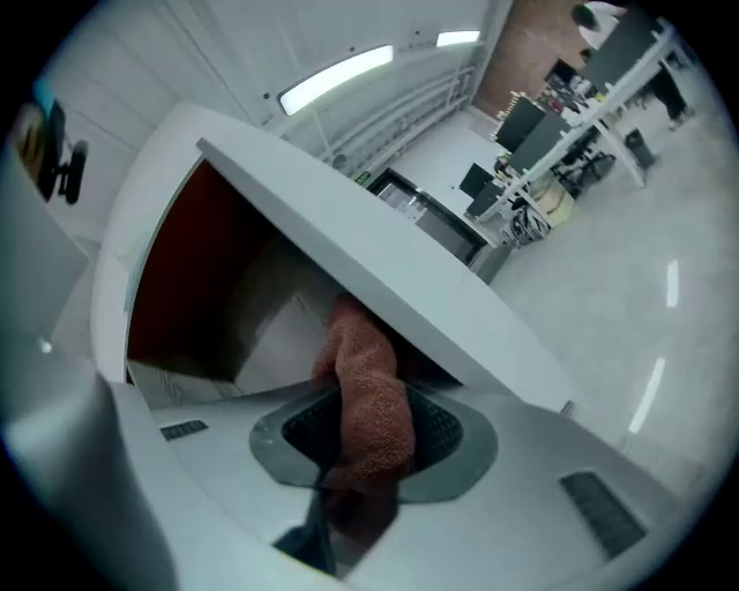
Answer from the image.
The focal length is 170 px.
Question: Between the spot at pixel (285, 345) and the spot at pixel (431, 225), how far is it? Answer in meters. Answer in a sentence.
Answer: It comes to 3.45 meters.

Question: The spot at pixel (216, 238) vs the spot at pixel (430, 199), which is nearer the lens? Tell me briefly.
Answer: Going with the spot at pixel (216, 238).

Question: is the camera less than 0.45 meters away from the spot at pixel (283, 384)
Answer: Yes

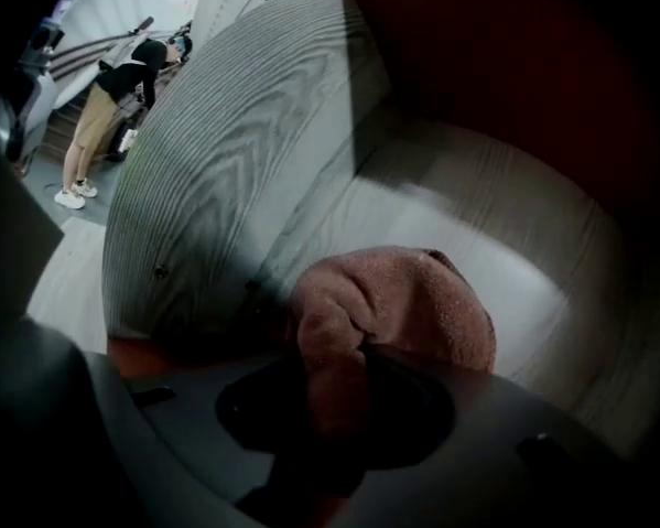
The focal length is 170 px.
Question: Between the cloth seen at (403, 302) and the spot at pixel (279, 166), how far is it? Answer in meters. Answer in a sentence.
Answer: It comes to 0.11 meters.

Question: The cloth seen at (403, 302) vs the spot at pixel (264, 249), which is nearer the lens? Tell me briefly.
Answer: Going with the cloth seen at (403, 302).

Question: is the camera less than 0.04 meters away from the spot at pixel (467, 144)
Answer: No

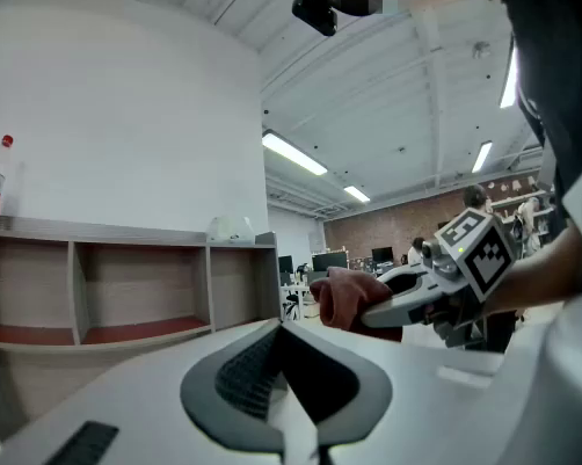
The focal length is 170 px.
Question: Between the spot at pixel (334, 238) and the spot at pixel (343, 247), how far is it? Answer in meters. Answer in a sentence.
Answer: It comes to 0.38 meters.

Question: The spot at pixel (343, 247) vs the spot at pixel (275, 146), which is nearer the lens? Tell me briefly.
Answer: Going with the spot at pixel (275, 146).

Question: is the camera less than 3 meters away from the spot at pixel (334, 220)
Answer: No

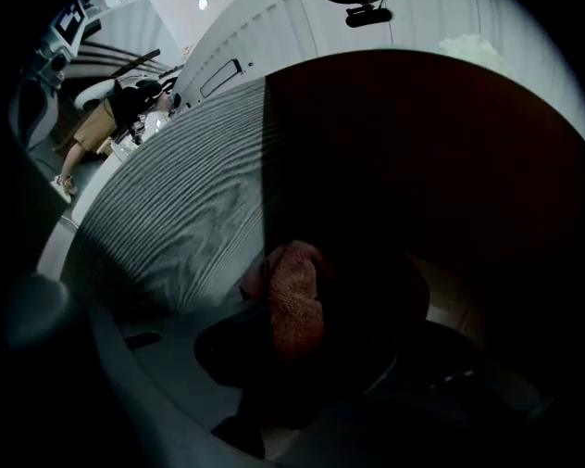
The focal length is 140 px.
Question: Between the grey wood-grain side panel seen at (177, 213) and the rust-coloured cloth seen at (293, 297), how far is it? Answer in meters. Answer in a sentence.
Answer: It comes to 0.08 meters.

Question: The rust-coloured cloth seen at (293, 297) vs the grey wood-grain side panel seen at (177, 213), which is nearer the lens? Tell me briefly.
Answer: Going with the grey wood-grain side panel.

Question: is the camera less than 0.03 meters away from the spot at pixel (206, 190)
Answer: No

